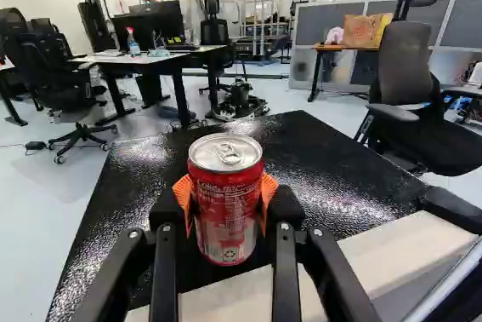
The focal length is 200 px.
<question>Which direction, left or right, would a camera pan that heads away from the bottle at pixel x=132, y=42? Answer in JSON.</question>
<answer>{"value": "right"}</answer>
<question>If this image were split down the middle into two tiles, which tile would lack the brown paper bag at pixel x=360, y=31, right or left? Answer in JSON.</question>
<answer>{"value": "left"}</answer>
